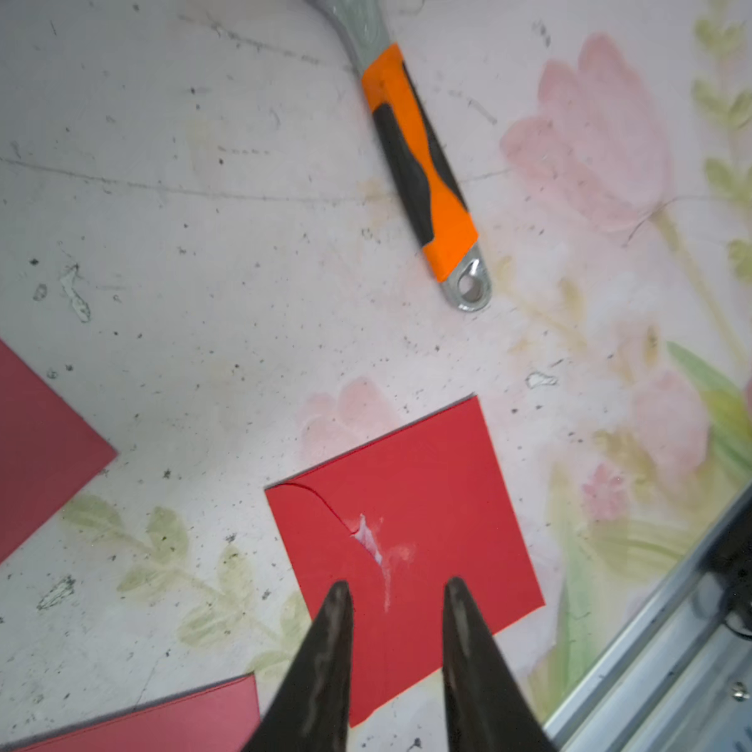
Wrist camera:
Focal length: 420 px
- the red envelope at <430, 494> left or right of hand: Right
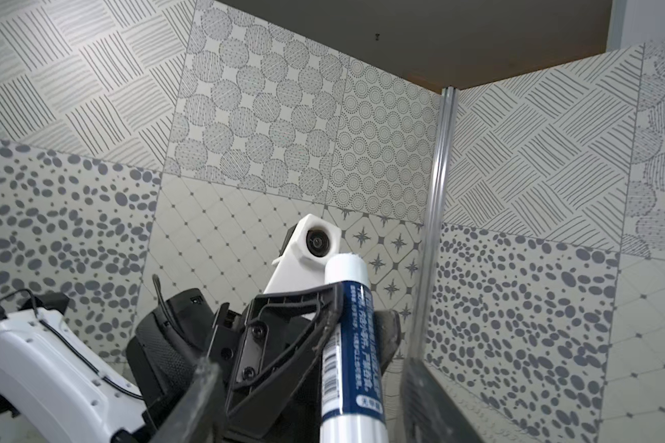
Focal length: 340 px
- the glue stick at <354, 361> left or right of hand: Right
